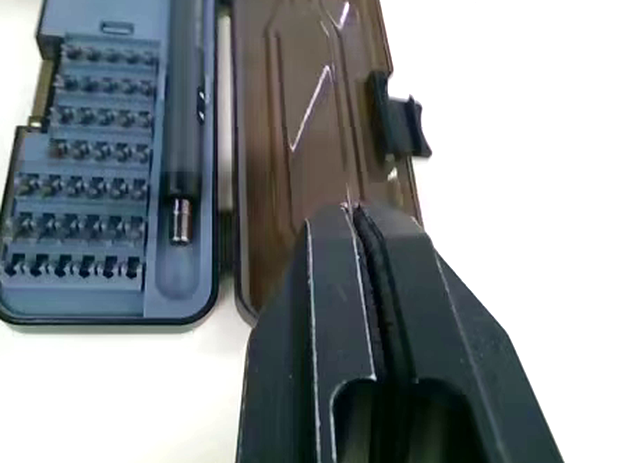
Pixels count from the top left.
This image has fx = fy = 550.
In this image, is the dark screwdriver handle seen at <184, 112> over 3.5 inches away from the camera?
Yes
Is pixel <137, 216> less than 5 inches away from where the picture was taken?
No
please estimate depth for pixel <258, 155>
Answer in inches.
9.6
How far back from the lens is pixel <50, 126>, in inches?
8.4
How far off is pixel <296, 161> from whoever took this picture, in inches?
9.8
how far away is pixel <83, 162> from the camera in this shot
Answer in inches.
8.4
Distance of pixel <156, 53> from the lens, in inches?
9.4
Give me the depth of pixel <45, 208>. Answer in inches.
7.9
